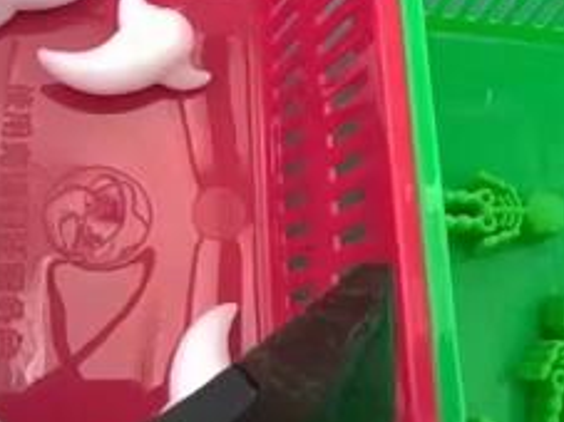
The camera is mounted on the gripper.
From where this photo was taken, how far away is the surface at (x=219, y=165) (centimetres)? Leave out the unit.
18.8
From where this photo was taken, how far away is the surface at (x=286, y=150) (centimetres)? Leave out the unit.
18.3
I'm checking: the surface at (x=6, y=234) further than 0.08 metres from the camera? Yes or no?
yes
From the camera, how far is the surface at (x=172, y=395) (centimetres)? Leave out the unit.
16.9
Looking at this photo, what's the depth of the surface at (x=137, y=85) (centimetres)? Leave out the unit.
18.4
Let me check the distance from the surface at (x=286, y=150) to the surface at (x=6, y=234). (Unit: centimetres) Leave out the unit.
5.9
